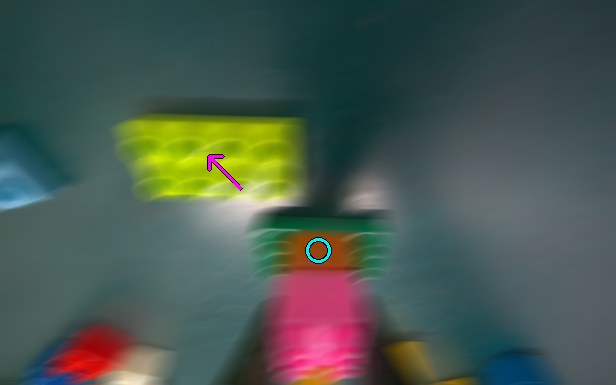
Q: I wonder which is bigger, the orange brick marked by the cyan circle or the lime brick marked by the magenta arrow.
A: The lime brick
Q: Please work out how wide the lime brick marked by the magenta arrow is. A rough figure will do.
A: 3 centimetres
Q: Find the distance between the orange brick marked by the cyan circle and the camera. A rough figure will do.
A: 10 centimetres
